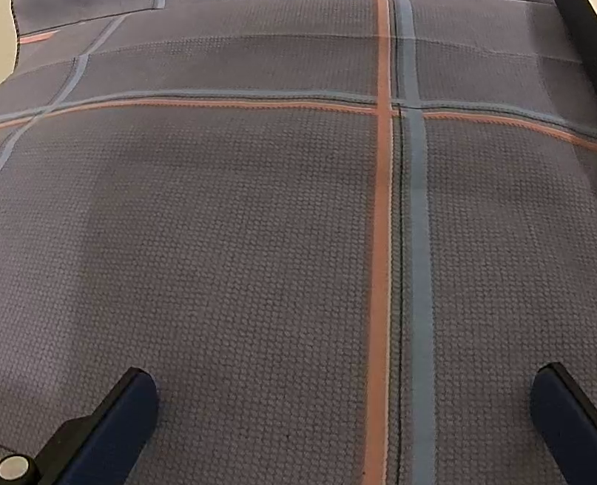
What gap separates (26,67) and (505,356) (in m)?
0.299

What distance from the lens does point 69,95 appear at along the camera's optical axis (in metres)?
0.203

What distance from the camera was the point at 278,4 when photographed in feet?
0.787

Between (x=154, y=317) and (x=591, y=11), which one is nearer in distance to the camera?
(x=154, y=317)

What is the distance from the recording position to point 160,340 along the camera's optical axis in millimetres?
123

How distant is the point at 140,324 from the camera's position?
126mm

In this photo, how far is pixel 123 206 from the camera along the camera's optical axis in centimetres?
15.4

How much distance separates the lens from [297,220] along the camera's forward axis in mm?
144

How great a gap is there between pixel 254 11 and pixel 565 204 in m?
0.196

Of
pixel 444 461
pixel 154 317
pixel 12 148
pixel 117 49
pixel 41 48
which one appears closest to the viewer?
pixel 444 461

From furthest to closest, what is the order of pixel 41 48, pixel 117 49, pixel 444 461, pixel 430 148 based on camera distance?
pixel 41 48 > pixel 117 49 > pixel 430 148 > pixel 444 461

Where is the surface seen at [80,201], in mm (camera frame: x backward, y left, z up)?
(-157, 83, 16)

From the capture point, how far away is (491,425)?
101 millimetres

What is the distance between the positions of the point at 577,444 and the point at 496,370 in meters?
0.034

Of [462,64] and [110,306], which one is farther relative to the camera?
[462,64]

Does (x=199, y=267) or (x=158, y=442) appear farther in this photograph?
(x=199, y=267)

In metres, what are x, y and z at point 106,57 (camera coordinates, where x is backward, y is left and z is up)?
(-0.223, 0.109, 0.102)

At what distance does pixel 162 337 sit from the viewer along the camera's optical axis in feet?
0.406

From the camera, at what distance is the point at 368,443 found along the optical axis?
0.335ft

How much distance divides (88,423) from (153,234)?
0.242 ft

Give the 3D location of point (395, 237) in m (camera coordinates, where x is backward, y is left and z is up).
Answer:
(-0.137, -0.030, 0.002)

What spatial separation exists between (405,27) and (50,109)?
18.5cm

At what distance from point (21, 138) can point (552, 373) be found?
230 mm
